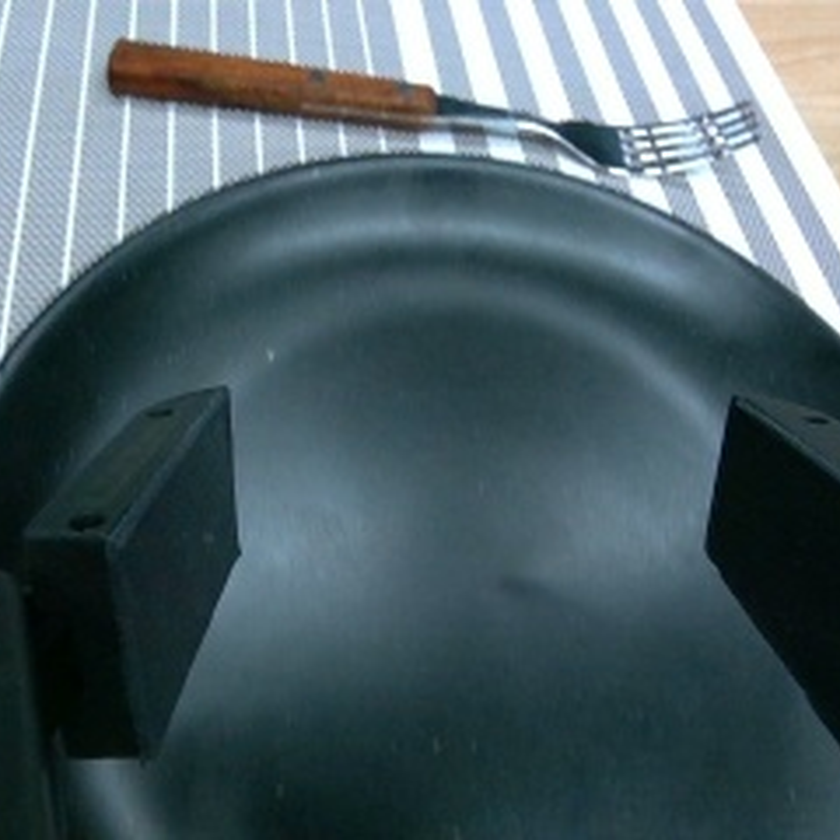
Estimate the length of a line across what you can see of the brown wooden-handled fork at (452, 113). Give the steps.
Real span ≈ 21.2 cm
Opposite edges: (111, 79), (748, 144)
Span in pixels = √((748 − 111)² + (144 − 79)²) = 640 px
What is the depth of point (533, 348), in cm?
19.6
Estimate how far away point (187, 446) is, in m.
0.085
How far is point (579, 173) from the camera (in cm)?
24.5
